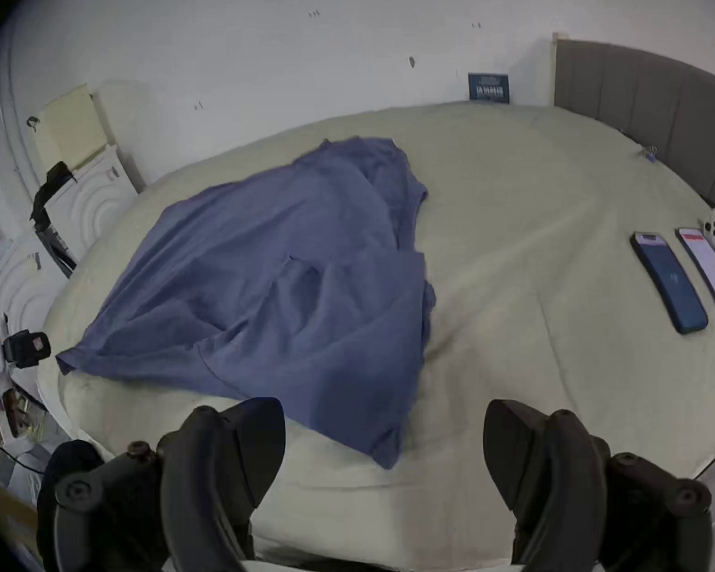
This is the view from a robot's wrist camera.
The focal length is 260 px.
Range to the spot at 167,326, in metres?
I'd say 0.257 m.
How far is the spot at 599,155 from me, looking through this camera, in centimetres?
Estimated at 32.3 cm.
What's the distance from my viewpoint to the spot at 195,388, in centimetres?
I'd say 21.6 cm.
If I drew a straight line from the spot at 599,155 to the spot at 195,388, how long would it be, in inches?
roughly 29.4 in
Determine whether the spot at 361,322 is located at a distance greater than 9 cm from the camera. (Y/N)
Y.
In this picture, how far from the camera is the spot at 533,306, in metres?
It's roughly 0.195 m from the lens.
